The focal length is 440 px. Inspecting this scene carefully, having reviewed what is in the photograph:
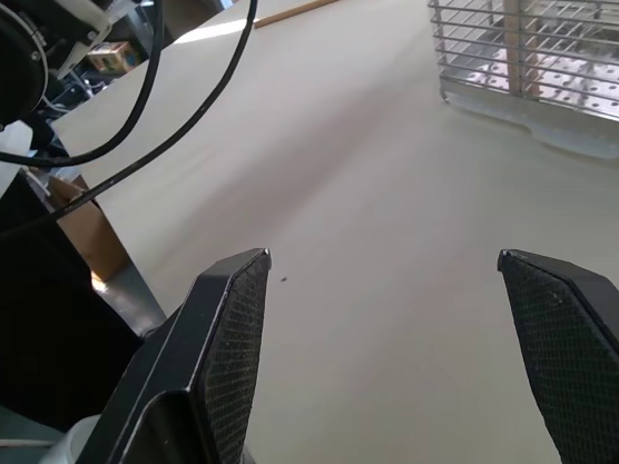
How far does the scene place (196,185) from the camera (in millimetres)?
381

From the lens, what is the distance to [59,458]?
0.388 metres

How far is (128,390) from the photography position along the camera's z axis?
0.059 meters

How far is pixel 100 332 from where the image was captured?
75.7 cm

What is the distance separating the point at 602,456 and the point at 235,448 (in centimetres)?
5.6

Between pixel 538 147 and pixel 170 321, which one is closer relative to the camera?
pixel 170 321

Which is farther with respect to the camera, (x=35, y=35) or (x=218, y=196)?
(x=218, y=196)

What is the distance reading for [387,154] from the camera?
317mm

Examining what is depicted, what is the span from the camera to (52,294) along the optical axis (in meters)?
0.647

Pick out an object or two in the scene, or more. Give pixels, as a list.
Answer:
- basket [546,42]

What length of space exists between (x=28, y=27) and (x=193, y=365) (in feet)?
0.823

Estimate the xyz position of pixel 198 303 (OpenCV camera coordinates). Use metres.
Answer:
(-0.018, 0.012, 0.072)

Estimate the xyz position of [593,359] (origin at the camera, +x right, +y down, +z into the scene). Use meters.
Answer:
(0.043, 0.019, 0.064)

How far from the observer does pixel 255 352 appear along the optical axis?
0.287 feet

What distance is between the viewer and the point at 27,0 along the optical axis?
0.754 feet

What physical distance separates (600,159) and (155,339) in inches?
10.56

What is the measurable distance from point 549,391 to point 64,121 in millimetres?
662

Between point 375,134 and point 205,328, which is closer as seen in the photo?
point 205,328
